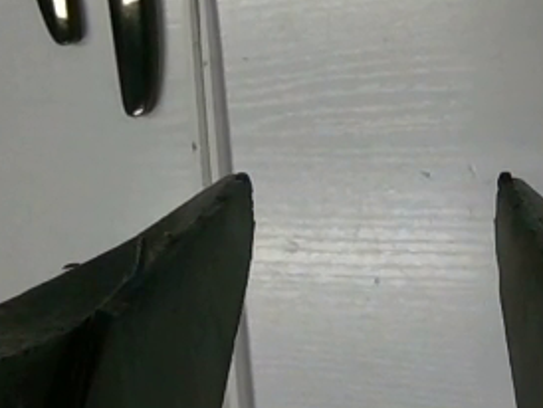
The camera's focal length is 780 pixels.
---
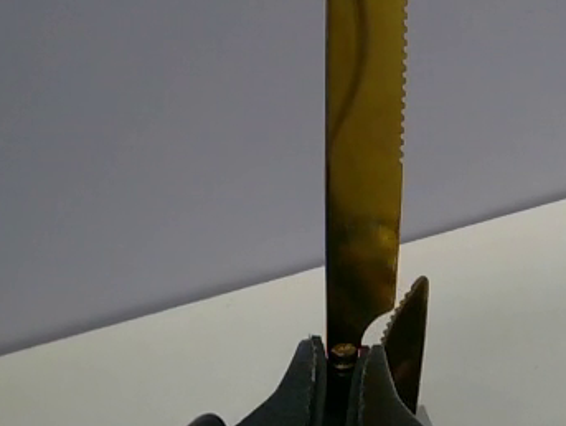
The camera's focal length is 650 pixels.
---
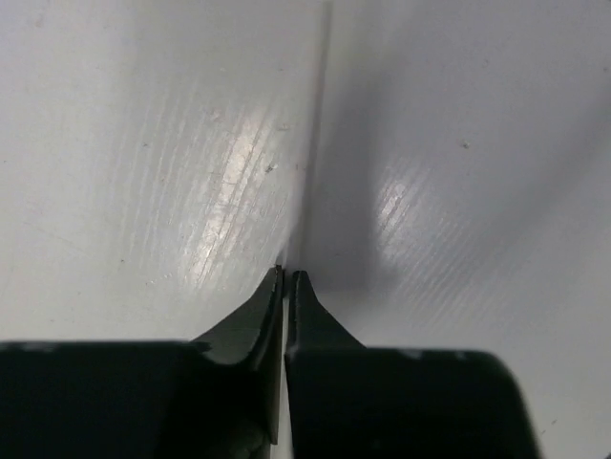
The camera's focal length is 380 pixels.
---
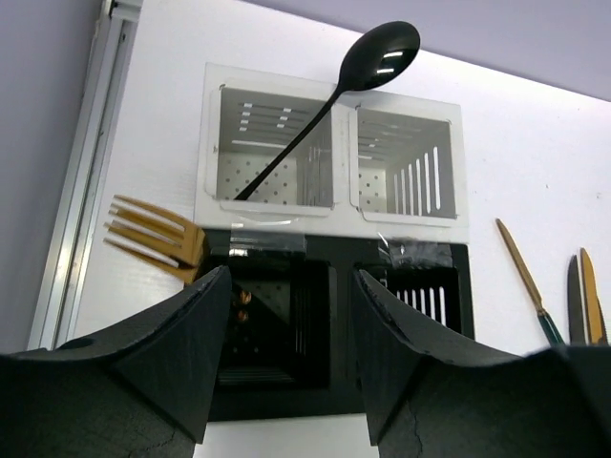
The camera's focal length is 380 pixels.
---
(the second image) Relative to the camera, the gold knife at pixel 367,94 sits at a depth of 11cm.
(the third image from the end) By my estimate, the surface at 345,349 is 13cm from the camera.
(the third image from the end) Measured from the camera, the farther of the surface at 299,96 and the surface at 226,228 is the surface at 226,228.
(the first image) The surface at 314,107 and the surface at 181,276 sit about 17cm from each other.
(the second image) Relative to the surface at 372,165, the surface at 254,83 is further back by 19cm.
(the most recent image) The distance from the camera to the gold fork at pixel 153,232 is 19cm.
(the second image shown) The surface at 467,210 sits 40cm from the camera.
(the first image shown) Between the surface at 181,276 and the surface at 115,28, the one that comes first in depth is the surface at 181,276.
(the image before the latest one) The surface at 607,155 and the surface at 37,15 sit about 19cm from each other.
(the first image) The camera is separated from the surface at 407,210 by 26cm.
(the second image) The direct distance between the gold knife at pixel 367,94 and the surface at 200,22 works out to 19cm.
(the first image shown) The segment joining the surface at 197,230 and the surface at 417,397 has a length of 18cm.
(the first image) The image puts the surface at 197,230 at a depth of 12cm.
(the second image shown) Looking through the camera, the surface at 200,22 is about 28cm away.
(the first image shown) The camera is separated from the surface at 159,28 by 29cm.
